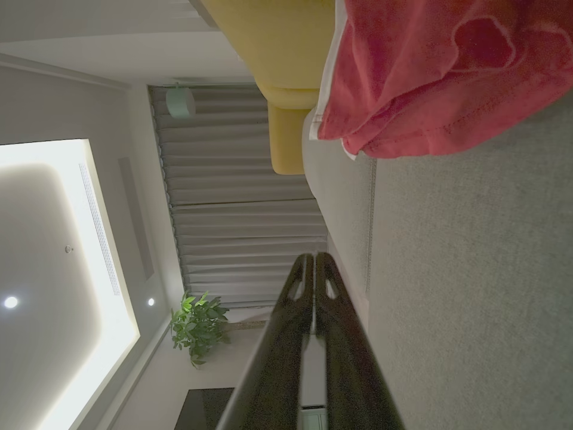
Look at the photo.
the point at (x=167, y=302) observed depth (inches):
161.9
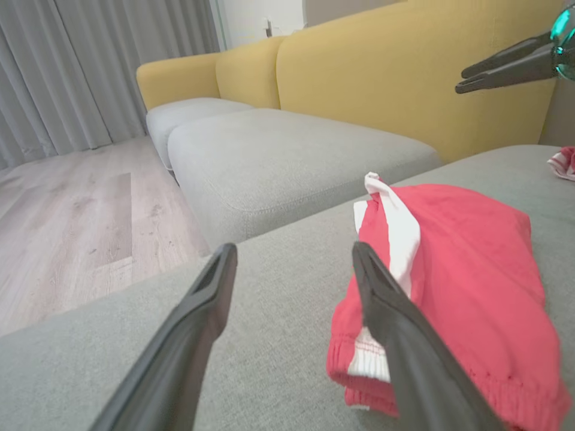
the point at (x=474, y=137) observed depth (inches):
27.3
